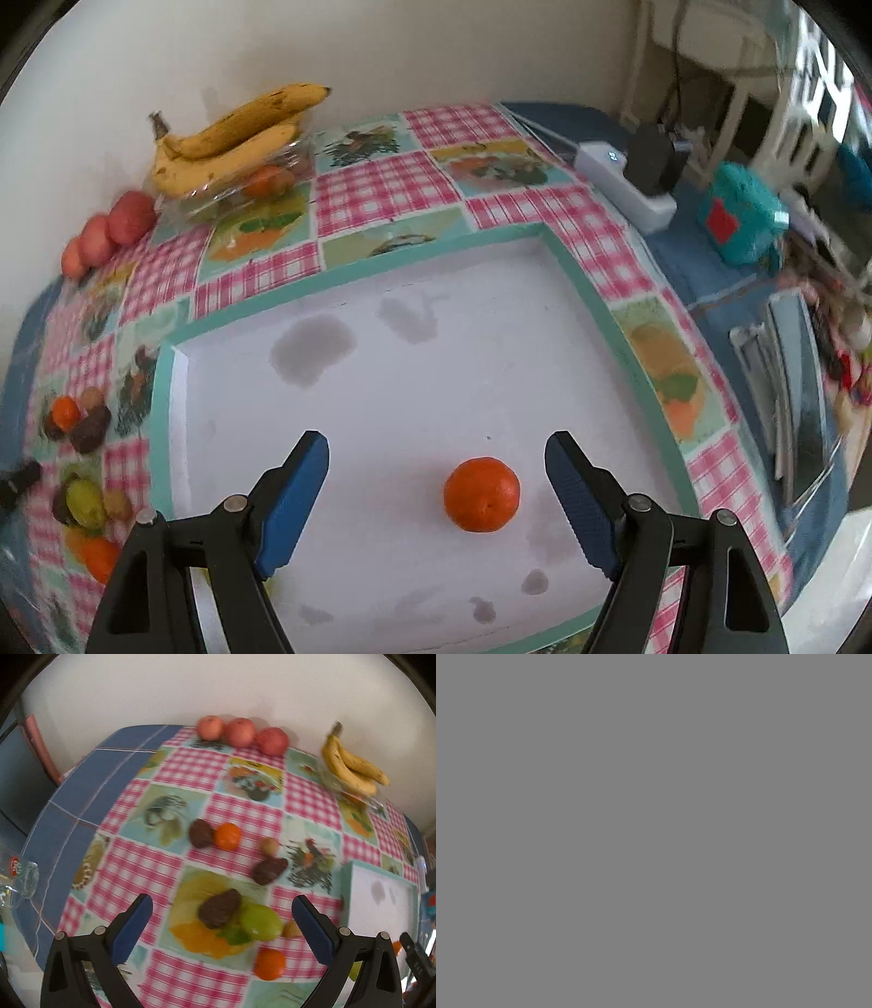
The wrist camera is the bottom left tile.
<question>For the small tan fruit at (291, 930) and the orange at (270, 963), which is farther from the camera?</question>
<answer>the small tan fruit</answer>
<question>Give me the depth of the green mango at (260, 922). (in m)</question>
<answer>about 0.157 m</answer>
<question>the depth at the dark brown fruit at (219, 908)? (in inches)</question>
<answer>about 6.5 in</answer>
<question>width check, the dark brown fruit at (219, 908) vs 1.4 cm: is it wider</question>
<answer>yep</answer>
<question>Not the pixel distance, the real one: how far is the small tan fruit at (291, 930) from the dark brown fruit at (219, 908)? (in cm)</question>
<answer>about 9.0 cm</answer>
